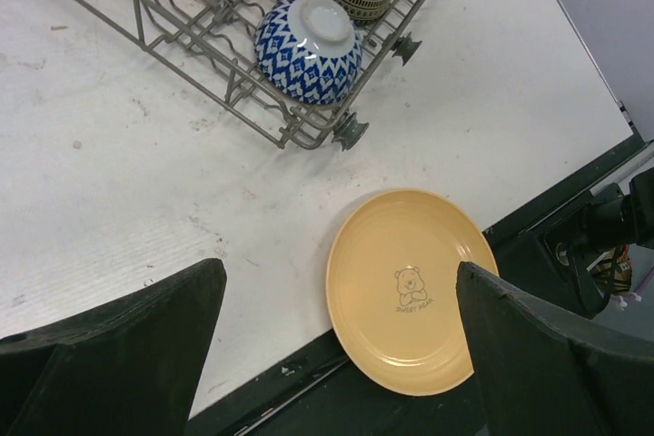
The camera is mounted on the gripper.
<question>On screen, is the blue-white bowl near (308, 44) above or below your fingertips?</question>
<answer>above</answer>
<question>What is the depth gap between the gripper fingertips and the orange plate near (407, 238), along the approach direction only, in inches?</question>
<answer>6.8 inches</answer>
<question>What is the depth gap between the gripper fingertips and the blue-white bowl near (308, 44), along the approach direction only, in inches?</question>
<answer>11.0 inches</answer>
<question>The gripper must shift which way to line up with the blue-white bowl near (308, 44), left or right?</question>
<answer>left</answer>
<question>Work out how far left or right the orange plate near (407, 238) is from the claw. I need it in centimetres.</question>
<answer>6.1 centimetres right</answer>
